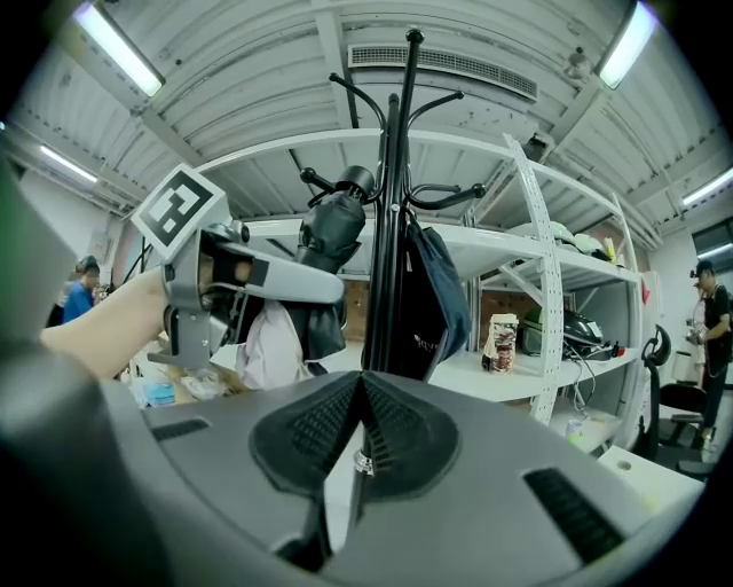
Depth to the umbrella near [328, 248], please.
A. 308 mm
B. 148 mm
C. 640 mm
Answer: B. 148 mm
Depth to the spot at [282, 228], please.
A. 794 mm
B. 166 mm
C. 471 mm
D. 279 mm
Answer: C. 471 mm
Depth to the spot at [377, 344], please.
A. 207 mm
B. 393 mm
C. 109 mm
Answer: A. 207 mm
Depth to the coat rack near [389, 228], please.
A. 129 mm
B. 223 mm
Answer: B. 223 mm
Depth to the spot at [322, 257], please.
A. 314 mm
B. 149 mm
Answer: B. 149 mm
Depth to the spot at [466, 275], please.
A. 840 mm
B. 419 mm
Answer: A. 840 mm
